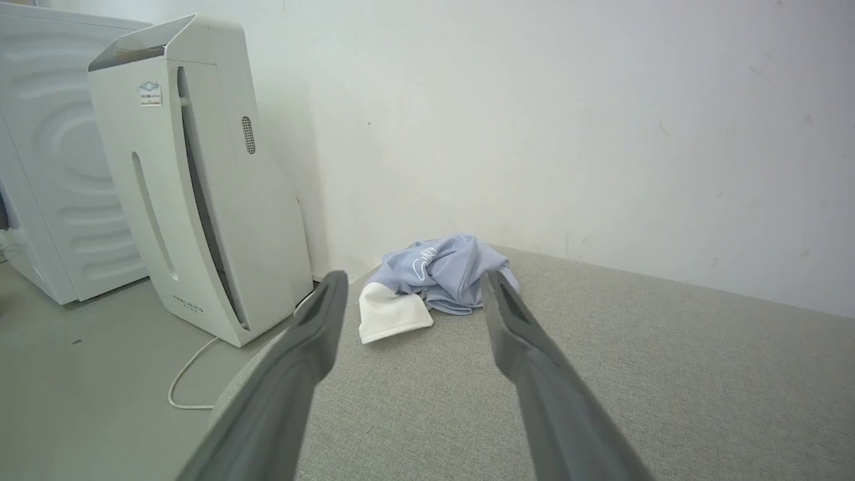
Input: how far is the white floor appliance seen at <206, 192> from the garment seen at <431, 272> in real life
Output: 62.7cm
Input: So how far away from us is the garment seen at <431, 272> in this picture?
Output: 39.6cm
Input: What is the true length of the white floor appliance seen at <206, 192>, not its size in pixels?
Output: 79.1cm
